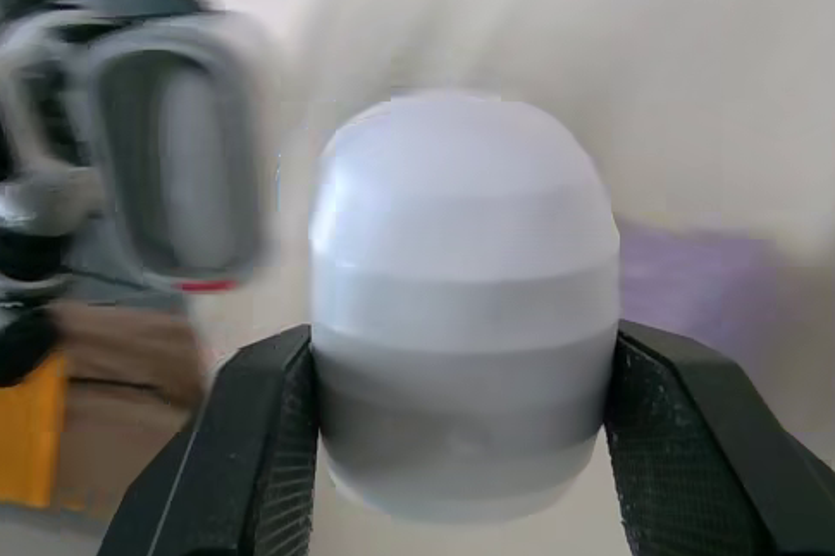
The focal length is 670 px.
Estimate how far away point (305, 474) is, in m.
0.080
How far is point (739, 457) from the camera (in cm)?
6.2
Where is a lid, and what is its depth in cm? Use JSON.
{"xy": [460, 329], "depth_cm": 8.0}
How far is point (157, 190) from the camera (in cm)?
15.7
